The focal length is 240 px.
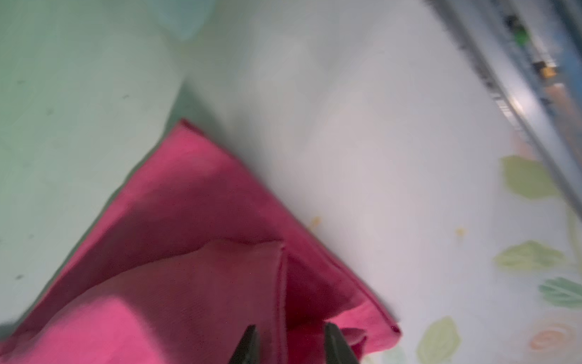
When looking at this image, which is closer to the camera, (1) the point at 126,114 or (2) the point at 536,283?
(1) the point at 126,114

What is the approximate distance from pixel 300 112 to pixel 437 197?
0.096 metres

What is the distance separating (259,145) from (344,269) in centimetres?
9.7

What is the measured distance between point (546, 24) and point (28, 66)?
26.3 centimetres

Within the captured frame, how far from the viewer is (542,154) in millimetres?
139

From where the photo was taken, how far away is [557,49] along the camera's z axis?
12.4cm

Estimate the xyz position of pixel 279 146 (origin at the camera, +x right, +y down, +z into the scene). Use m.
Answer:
(-0.007, -0.018, 0.139)

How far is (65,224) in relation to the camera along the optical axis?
0.158 m

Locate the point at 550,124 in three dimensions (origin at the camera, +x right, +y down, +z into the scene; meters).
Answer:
(0.140, -0.029, 0.135)

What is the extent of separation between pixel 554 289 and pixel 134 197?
0.967ft

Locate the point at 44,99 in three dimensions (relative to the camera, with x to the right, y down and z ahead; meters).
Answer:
(-0.139, -0.043, 0.132)

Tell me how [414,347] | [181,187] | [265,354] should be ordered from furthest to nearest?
1. [414,347]
2. [181,187]
3. [265,354]

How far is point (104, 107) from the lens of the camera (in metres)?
0.133

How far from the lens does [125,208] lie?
6.01 inches

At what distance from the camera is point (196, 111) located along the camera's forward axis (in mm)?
133

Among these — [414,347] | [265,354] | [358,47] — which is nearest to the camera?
[265,354]

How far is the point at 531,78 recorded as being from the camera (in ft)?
0.420

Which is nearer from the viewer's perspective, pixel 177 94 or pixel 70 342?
pixel 177 94

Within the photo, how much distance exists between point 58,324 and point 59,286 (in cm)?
2.9

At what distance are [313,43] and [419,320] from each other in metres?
0.195

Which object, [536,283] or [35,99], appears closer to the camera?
[35,99]

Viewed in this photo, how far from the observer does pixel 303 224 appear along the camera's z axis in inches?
6.09

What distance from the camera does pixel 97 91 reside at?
0.427 feet
